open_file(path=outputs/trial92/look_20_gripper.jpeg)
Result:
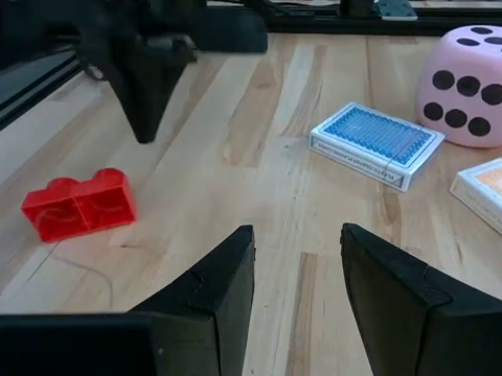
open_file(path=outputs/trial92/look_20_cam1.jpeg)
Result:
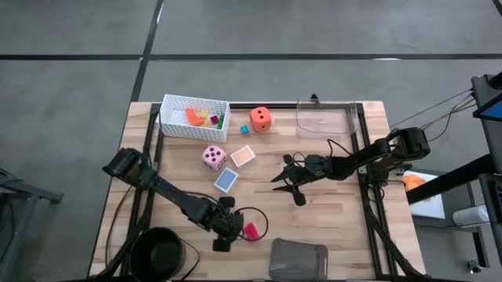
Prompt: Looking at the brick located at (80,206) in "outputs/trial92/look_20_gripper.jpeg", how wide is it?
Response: Around 4.0 cm

